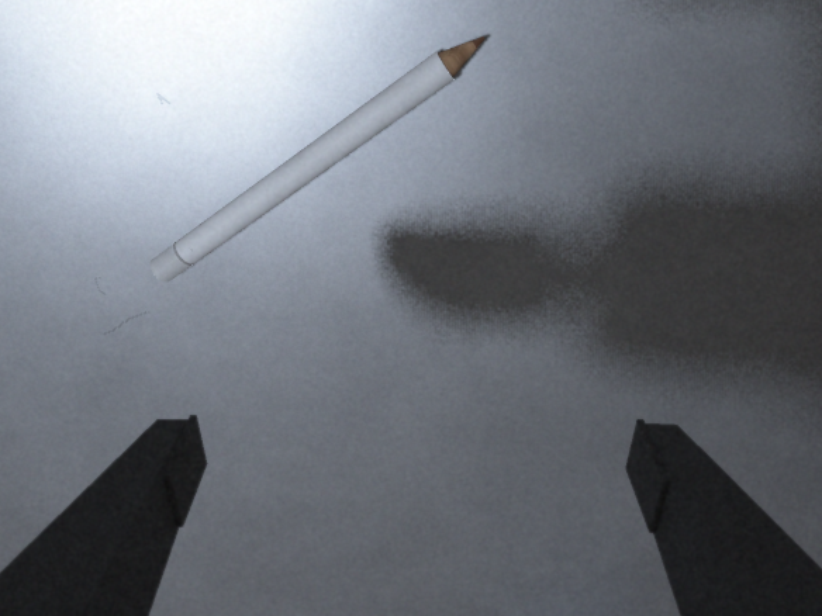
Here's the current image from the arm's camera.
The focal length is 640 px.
whats the distance to the pen from the gripper fingers
(in centimetres) A rough figure will do. ~10 centimeters.
Quick one: lateral offset from the jaws to point x=656, y=356, in centimetres? A rough figure will do. Right by 9 centimeters.
By how much, and which way, is point x=819, y=412 off to the side of the gripper, in centimetres? A rough figure will do. Right by 15 centimeters.
Vertical misalignment, gripper frame, to point x=176, y=44: how much and which way, in centimetres? A rough figure will do. Up by 6 centimeters.
How far to go forward till I'm level with point x=819, y=412, in centimetres? A rough figure will do. ~10 centimeters.
What's the approach distance from the fingertips to point x=656, y=356, in centimetres? A rough figure will do. ~10 centimeters.
depth from camera for point x=176, y=44
(in centimetres) A rough figure will do. ~18 centimeters.
